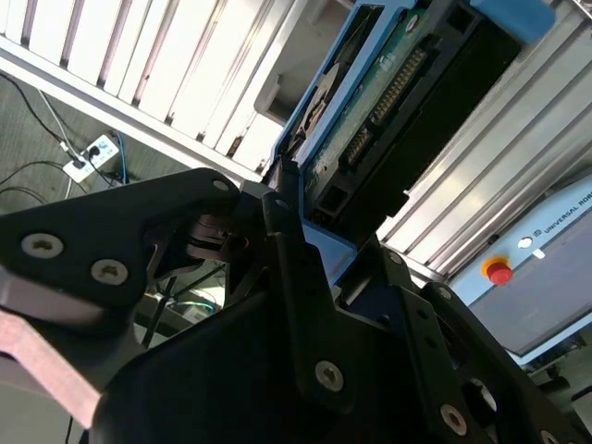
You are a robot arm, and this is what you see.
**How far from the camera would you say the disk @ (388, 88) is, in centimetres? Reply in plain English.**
The z-distance from the camera to the disk @ (388, 88) is 11.2 centimetres.

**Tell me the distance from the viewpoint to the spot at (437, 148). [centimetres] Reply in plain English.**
The estimated depth of the spot at (437, 148) from the camera is 11.4 centimetres.

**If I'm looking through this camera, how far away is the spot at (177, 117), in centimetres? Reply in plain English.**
The spot at (177, 117) sits 42.2 centimetres from the camera.

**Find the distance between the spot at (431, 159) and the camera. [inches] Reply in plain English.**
Measured from the camera, the spot at (431, 159) is 4.6 inches away.

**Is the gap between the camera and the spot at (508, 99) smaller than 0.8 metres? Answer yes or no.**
yes

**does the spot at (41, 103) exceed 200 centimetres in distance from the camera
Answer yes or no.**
no

